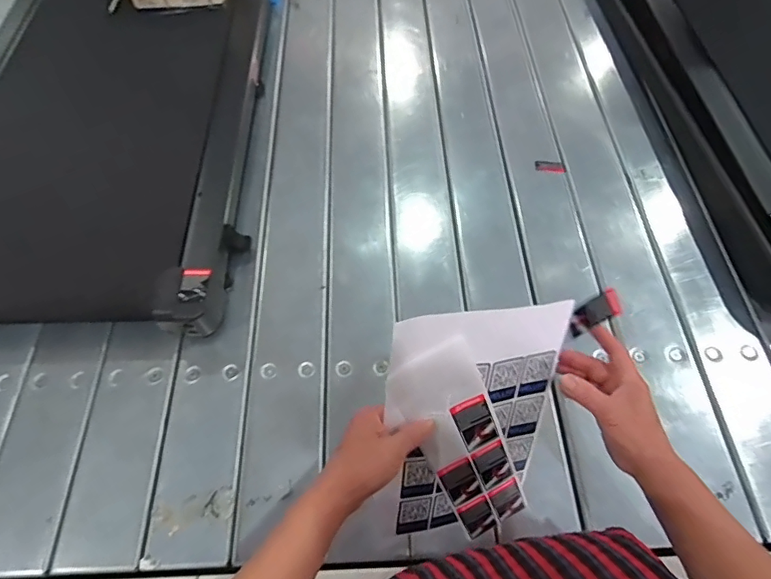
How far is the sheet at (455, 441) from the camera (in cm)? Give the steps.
Edge pixels: (414, 358), (492, 528)
Actual span ~ 18.5 cm
Span in pixels = sqrt((492 - 414)**2 + (528 - 358)**2) = 187 px
Focal length ~ 510 px
Distance from the camera = focal length * actual span / span in pixels = 510 * 18.5 / 187 = 50.5 cm
